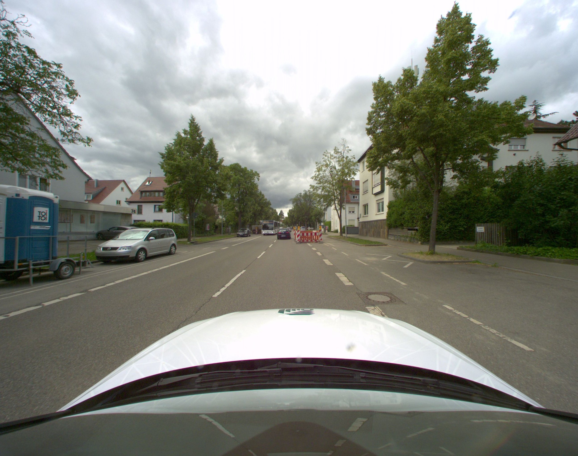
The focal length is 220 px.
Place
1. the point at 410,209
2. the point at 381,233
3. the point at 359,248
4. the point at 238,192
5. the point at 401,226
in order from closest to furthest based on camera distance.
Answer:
1. the point at 359,248
2. the point at 410,209
3. the point at 401,226
4. the point at 381,233
5. the point at 238,192

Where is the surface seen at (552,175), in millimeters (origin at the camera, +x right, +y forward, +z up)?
(10372, 8646, 2022)

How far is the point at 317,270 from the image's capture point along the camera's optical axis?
299 inches

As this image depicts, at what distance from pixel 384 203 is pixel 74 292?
23.4m

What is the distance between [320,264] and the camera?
29.1 ft

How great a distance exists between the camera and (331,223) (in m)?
57.9

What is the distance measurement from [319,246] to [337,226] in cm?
3461

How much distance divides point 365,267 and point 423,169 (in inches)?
267

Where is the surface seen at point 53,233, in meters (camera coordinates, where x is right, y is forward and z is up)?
(-7.47, 6.74, -0.20)

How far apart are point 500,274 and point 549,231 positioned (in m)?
5.11

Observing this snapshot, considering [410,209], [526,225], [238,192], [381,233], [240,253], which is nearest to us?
[526,225]

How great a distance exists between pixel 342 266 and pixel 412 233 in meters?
12.1

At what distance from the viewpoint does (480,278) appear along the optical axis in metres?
6.19

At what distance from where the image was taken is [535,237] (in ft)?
29.3

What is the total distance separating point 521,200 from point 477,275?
482 centimetres

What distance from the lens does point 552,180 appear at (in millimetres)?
9360

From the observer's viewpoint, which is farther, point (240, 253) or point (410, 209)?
point (410, 209)

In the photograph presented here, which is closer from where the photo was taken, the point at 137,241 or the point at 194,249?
the point at 137,241

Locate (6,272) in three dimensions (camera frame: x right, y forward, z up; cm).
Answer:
(-802, 606, -126)

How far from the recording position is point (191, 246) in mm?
18834

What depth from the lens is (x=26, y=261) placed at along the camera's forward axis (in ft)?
19.9

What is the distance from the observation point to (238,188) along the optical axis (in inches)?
1677

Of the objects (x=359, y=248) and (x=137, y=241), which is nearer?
(x=137, y=241)
